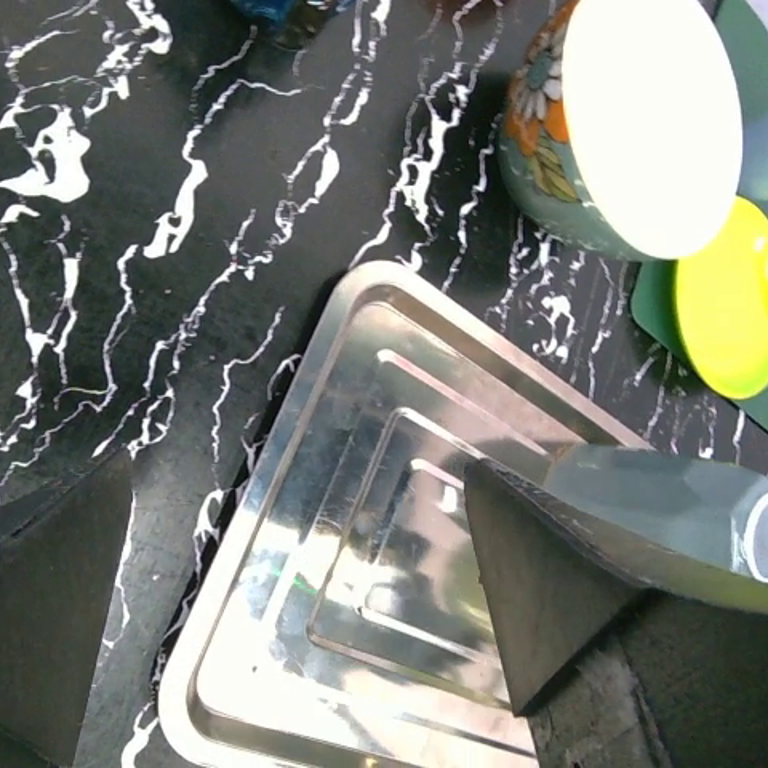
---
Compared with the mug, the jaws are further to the left in the image.
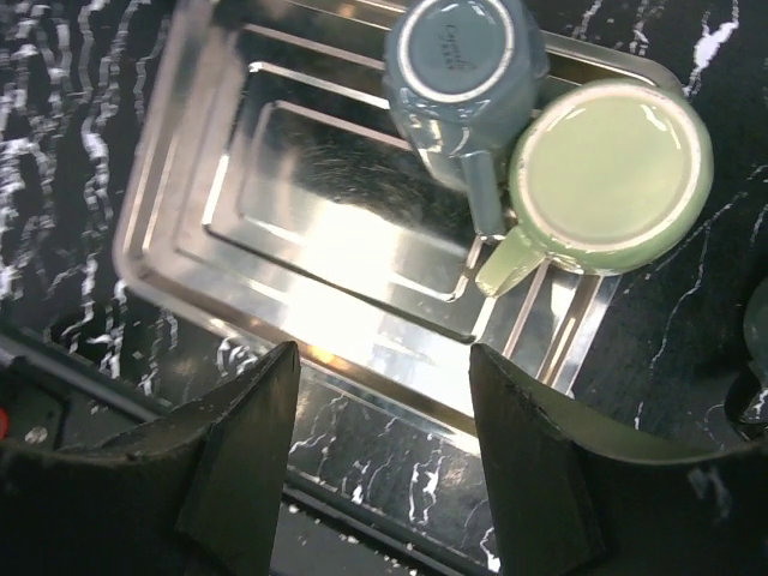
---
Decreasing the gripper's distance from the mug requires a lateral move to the right.
